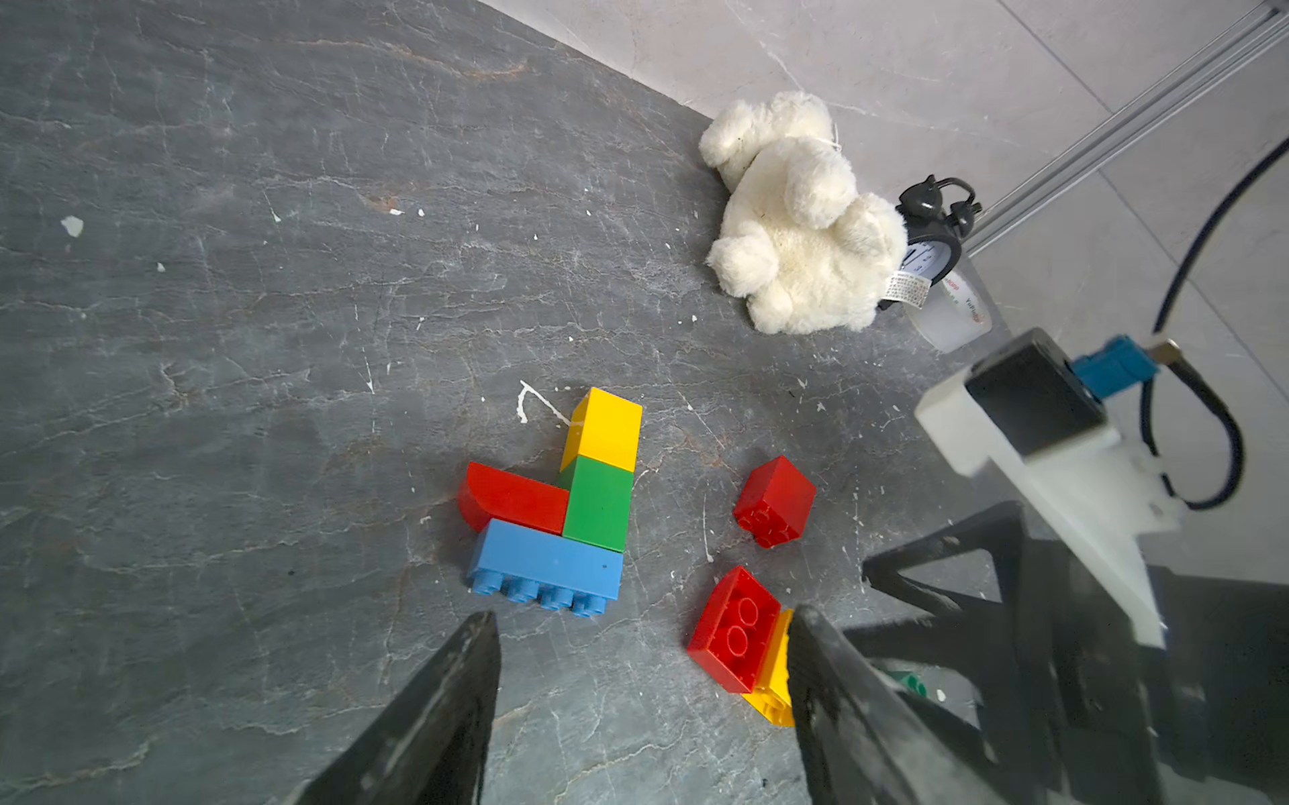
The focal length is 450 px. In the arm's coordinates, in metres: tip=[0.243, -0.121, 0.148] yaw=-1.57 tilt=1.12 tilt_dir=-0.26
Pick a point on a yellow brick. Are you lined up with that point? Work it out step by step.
Yellow brick: at (606, 417)
Where the gripper would land if lowered vertically: (496, 674)
Error right in the picture ≈ 0.031 m
Error up in the picture ≈ 0.109 m
Picture right, in the arm's axes = (cos(yaw), sin(yaw)) = (cos(-1.57), sin(-1.57)) = (0.001, -1.000)
Picture up, in the arm's axes = (-sin(yaw), cos(yaw)) = (1.000, 0.001)
Move = error right × picture right + error up × picture up = 0.031 × (0.001, -1.000) + 0.109 × (1.000, 0.001) = (0.109, -0.031) m
Goal = tip + move = (0.243, -0.121) + (0.109, -0.031) = (0.352, -0.152) m
Distance to move = √(0.109² + (-0.031)²) = 0.113 m
Lined up (within 0.02 m)? 0.113 ≥ 0.02, so no
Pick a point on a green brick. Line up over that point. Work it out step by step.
Green brick: at (597, 484)
Where the gripper would land if lowered vertically: (496, 674)
Error right in the picture ≈ 0.029 m
Error up in the picture ≈ 0.074 m
Picture right, in the arm's axes = (cos(yaw), sin(yaw)) = (cos(-1.57), sin(-1.57)) = (0.001, -1.000)
Picture up, in the arm's axes = (-sin(yaw), cos(yaw)) = (1.000, 0.001)
Move = error right × picture right + error up × picture up = 0.029 × (0.001, -1.000) + 0.074 × (1.000, 0.001) = (0.074, -0.029) m
Goal = tip + move = (0.243, -0.121) + (0.074, -0.029) = (0.317, -0.150) m
Distance to move = √(0.074² + (-0.029)²) = 0.079 m
Lined up to begin with (within 0.02 m)? 0.079 ≥ 0.02, so no
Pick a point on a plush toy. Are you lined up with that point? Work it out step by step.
Plush toy: at (807, 253)
Where the gripper would land if lowered vertically: (496, 674)
Error right in the picture ≈ 0.184 m
Error up in the picture ≈ 0.273 m
Picture right, in the arm's axes = (cos(yaw), sin(yaw)) = (cos(-1.57), sin(-1.57)) = (0.001, -1.000)
Picture up, in the arm's axes = (-sin(yaw), cos(yaw)) = (1.000, 0.001)
Move = error right × picture right + error up × picture up = 0.184 × (0.001, -1.000) + 0.273 × (1.000, 0.001) = (0.273, -0.184) m
Goal = tip + move = (0.243, -0.121) + (0.273, -0.184) = (0.516, -0.305) m
Distance to move = √(0.273² + (-0.184)²) = 0.329 m
Lined up (within 0.02 m)? 0.329 ≥ 0.02, so no
